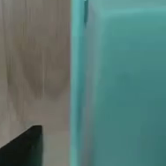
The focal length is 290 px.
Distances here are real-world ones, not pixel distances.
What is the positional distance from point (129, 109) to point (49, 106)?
0.063 meters

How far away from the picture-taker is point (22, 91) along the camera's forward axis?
12.1 cm

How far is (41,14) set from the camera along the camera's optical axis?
0.108m

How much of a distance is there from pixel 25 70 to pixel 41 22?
2.1cm

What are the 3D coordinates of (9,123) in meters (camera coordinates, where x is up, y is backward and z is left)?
(-0.018, -0.127, 0.033)

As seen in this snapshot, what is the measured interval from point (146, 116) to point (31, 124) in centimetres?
7.1

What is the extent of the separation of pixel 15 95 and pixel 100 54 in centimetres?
7.0

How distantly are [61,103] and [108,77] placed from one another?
0.211 ft

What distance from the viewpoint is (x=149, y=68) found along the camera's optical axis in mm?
63

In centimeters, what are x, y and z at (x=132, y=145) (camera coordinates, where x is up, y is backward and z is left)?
(-1.6, -7.4, -1.2)

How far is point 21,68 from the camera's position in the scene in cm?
11.6

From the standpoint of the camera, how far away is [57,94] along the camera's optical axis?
0.123 m

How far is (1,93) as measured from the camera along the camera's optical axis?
0.120m

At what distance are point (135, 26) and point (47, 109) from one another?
7.6 centimetres

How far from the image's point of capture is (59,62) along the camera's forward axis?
0.383ft

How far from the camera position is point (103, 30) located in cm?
5.7

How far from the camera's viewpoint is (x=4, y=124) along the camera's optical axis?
12.7cm

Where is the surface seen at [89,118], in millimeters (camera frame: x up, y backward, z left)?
(-9, -71, -2)
